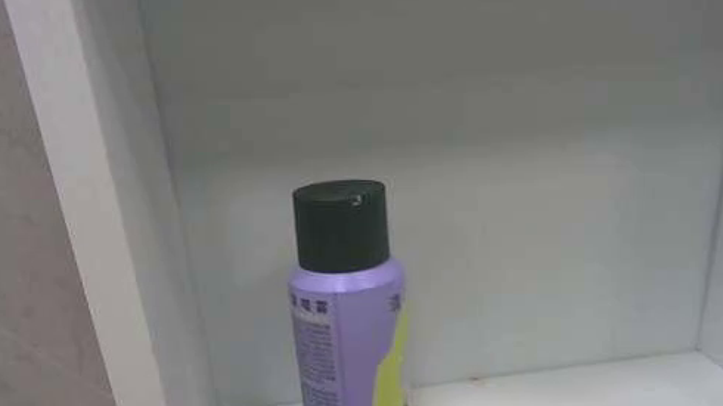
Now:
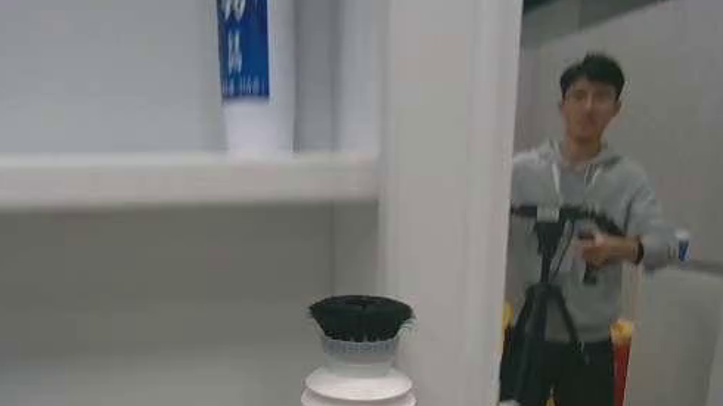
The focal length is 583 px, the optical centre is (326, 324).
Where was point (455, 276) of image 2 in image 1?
out of view
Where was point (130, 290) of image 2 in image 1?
[497, 62]
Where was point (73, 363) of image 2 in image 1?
[429, 156]
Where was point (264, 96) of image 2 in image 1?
out of view
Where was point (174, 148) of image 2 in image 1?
out of view
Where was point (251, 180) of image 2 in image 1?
out of view
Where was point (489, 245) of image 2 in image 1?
out of view
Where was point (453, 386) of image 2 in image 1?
out of view
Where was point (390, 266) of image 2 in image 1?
out of view
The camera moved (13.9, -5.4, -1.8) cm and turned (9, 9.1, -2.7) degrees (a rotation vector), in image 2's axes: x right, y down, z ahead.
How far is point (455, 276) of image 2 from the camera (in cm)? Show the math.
In image 1: out of view, so can't triangulate
Depth by eye ≈ 22.4 cm
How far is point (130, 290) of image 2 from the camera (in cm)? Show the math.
In image 1: (497, 62)
Lens distortion: small
With the camera's turn undone = (497, 62) rotated by (-9, -9.1, 2.7) degrees = (403, 178)
Disparity in x = 403 - 130 = 273 px
Pixels from centre = 403 - 326 = 77 px
Depth = (focal length * move right - pixels from centre * move ahead) / disparity = (583 * 13.9 - 77 * (-1.8)) / 273 = (8103.7 - (-138.6)) / 273 = 8242.3 / 273 = 30.2 cm
